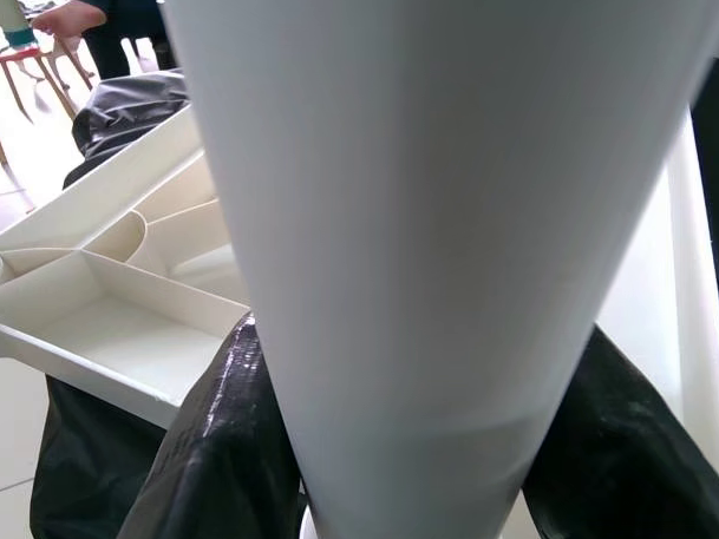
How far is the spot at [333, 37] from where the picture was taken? approximately 3.7 centimetres
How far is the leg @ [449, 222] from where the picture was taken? approximately 4.5 centimetres
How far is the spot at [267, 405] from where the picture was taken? approximately 6.1 centimetres
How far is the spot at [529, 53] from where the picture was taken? approximately 3.7 centimetres
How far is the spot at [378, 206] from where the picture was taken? approximately 4.4 centimetres
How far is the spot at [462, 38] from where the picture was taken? approximately 3.6 centimetres
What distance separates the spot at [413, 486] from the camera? approximately 5.8 centimetres
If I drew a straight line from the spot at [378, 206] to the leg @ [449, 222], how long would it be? approximately 0.7 centimetres
